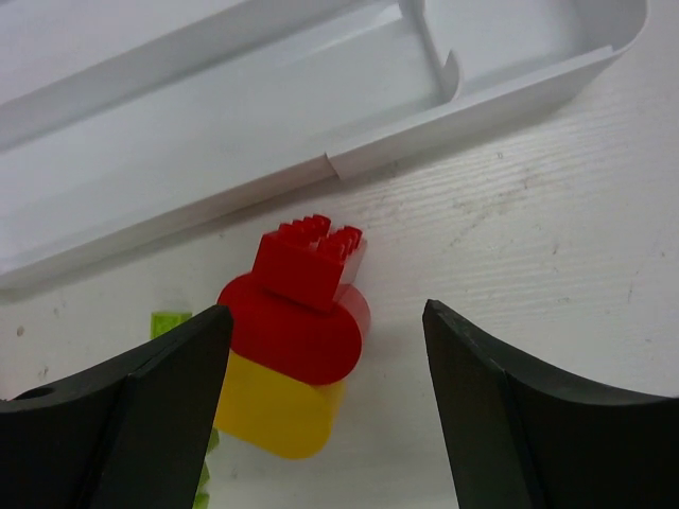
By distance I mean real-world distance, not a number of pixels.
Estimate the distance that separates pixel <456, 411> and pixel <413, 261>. Around 10.8 centimeters
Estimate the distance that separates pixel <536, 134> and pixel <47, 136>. Around 25.8 centimeters
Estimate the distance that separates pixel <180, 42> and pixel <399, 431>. Around 22.0 centimeters
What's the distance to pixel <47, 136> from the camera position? Around 22.9 centimeters
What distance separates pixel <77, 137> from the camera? Around 22.7 centimeters
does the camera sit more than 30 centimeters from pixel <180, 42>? No
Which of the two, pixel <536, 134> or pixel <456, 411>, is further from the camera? Pixel <536, 134>
